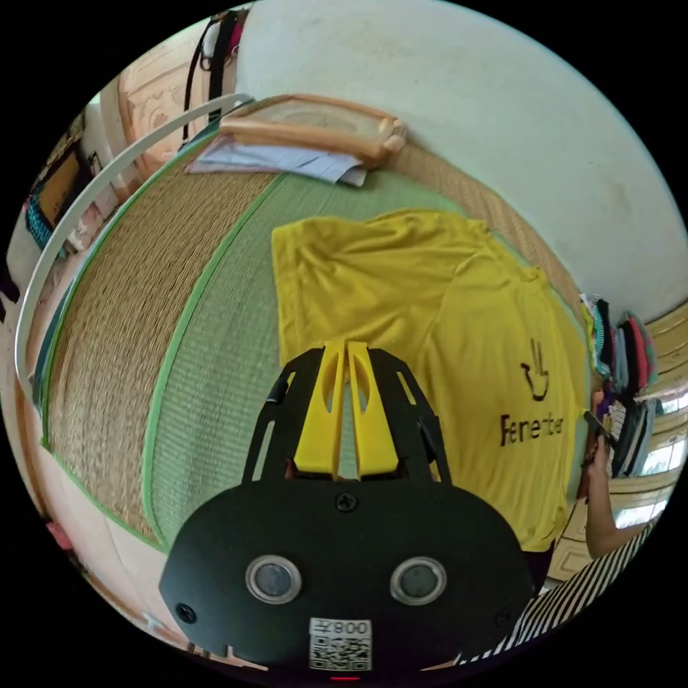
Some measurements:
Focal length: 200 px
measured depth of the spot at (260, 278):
17.8 centimeters
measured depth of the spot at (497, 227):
32.4 centimeters
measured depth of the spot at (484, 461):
19.7 centimeters
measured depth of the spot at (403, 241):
22.7 centimeters
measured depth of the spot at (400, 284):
21.0 centimeters
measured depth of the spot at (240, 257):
17.8 centimeters
